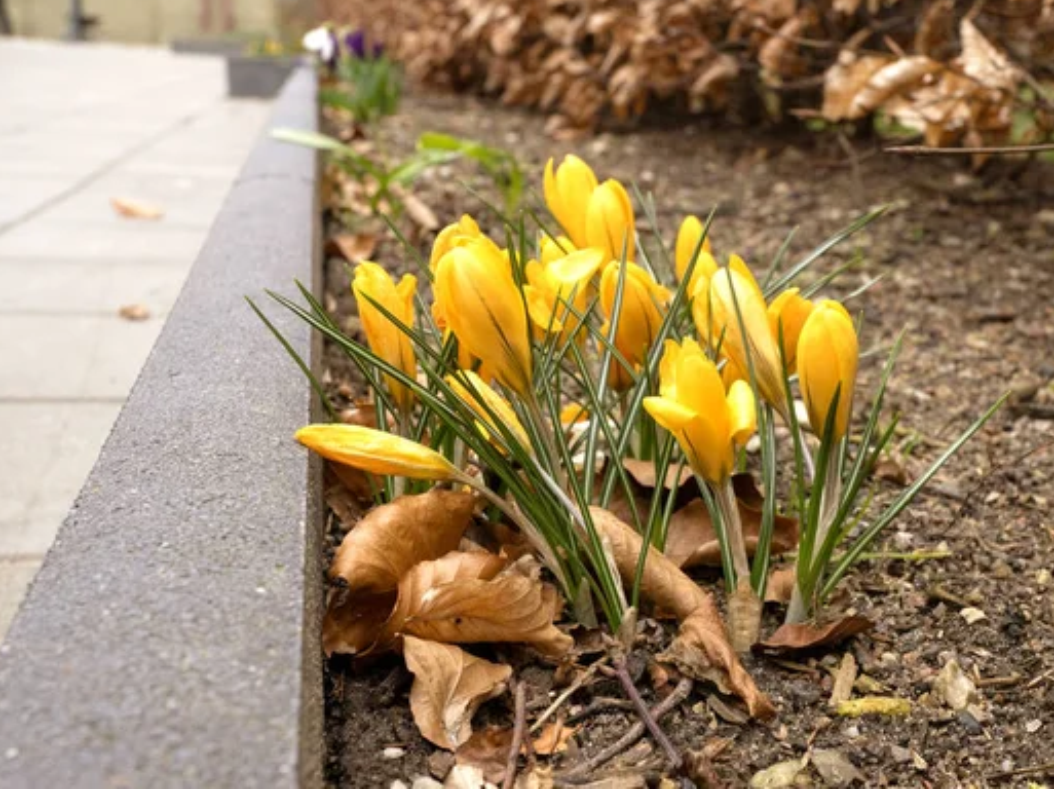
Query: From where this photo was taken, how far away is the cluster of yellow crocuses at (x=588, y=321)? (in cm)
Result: 57.2
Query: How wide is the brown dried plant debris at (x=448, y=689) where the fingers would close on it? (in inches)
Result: 1.1
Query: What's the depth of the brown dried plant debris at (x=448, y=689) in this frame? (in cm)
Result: 51.5
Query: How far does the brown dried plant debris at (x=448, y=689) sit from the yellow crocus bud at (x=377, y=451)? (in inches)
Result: 2.6
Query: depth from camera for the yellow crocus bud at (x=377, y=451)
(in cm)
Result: 51.6
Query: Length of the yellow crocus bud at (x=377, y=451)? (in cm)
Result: 4.5
